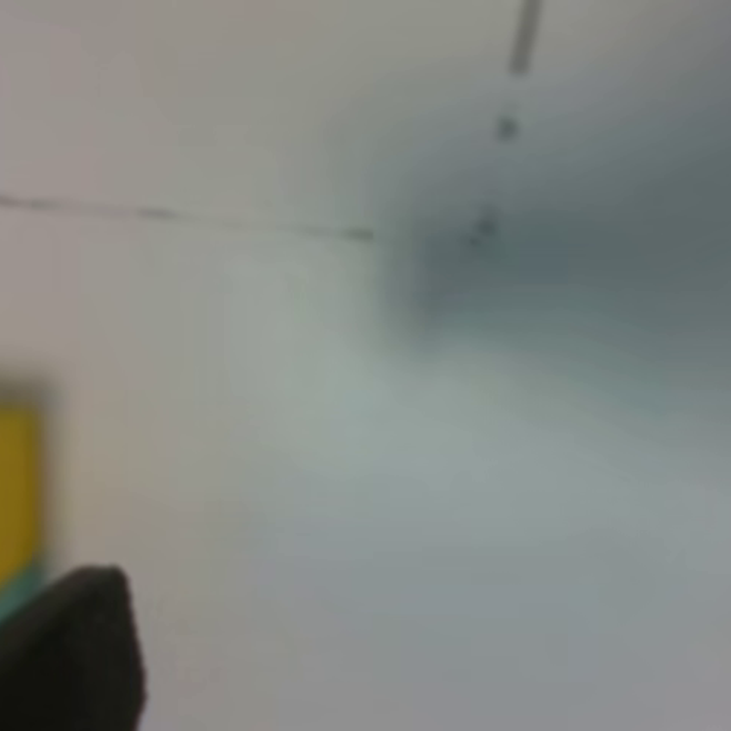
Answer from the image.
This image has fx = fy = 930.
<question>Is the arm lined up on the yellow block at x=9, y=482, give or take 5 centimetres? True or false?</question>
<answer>False</answer>
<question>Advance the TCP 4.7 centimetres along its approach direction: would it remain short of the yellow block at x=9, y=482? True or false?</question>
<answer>True</answer>
